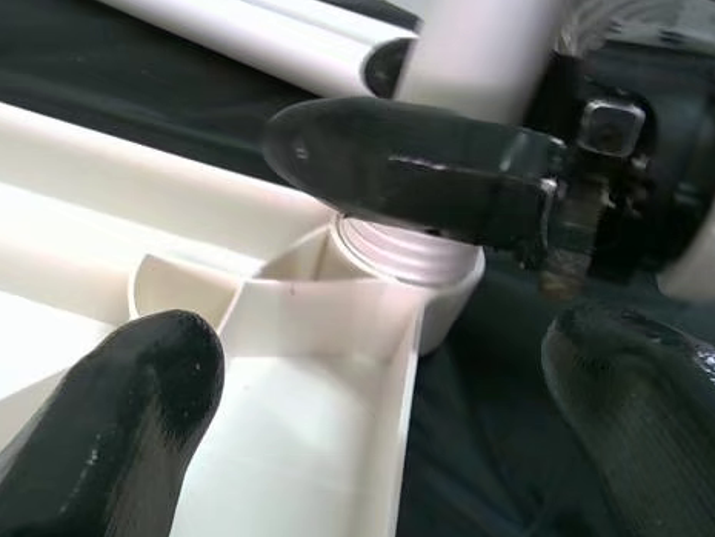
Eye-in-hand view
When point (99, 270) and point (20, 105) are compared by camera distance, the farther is point (20, 105).
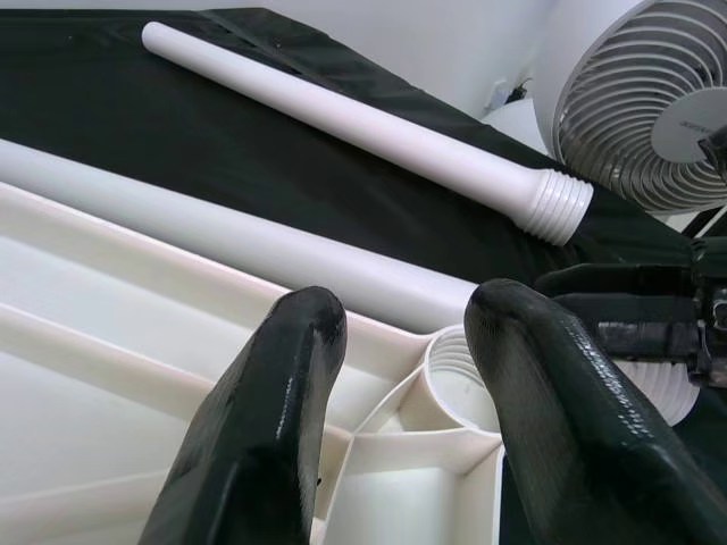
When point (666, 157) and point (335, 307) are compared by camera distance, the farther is point (666, 157).
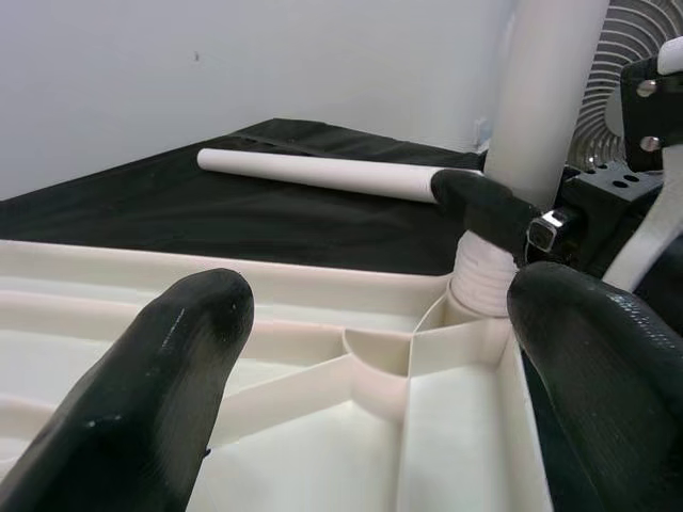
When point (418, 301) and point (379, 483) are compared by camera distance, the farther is point (418, 301).
